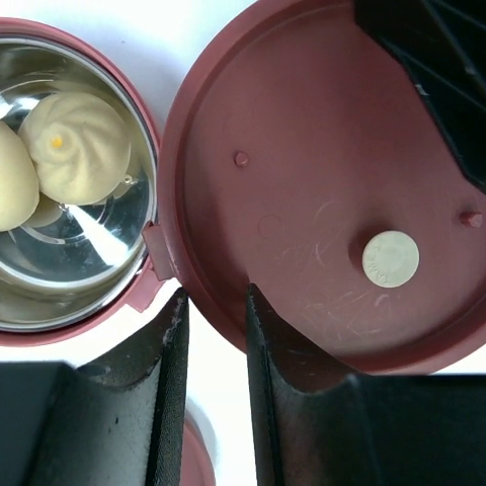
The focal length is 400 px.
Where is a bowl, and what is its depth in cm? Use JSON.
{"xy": [26, 278], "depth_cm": 23.5}
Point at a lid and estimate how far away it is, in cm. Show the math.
Pixel: (303, 151)
Opposite edges: (188, 75), (472, 350)
Apparent size = √((472 - 188)² + (350 - 75)²) = 395 px
Real size ≈ 14.3 cm
Depth = focal length · real size / apparent size = 400 · 14.3 / 395 = 14.5 cm
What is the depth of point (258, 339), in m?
0.093
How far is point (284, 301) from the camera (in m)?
0.155
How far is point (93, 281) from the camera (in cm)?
23.5
